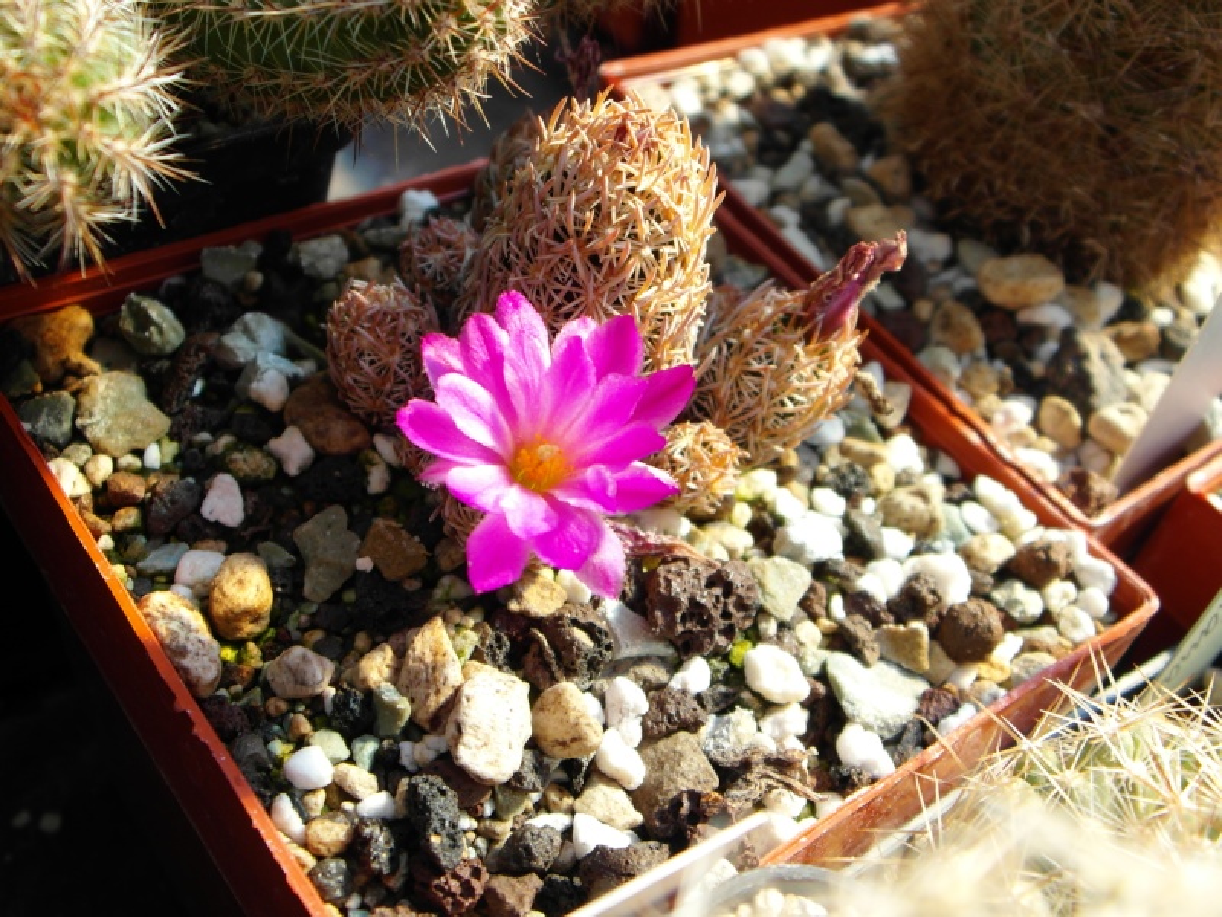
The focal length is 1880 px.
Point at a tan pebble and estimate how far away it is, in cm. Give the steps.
Pixel: (429, 673)
Edge pixels: (426, 728), (431, 619)
Size in pixels = √((431 - 426)² + (728 - 619)²) = 109 px
Physical size ≈ 1.1 cm
Depth = focal length × physical size / size in pixels = 1880 × 1.1 / 109 = 19.0 cm
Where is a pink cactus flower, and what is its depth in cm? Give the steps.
Pixel: (546, 439)
Edge pixels: (503, 295), (594, 592)
Size in pixels = √((594 - 503)² + (592 - 295)²) = 311 px
Physical size ≈ 2.9 cm
Depth = focal length × physical size / size in pixels = 1880 × 2.9 / 311 = 17.5 cm
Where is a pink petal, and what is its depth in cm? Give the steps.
Pixel: (524, 352)
Edge pixels: (517, 292), (530, 416)
Size in pixels = √((530 - 517)² + (416 - 292)²) = 125 px
Physical size ≈ 1.2 cm
Depth = focal length × physical size / size in pixels = 1880 × 1.2 / 125 = 18.0 cm
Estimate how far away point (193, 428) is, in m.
0.210
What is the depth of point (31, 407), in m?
0.205
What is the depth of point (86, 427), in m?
0.205
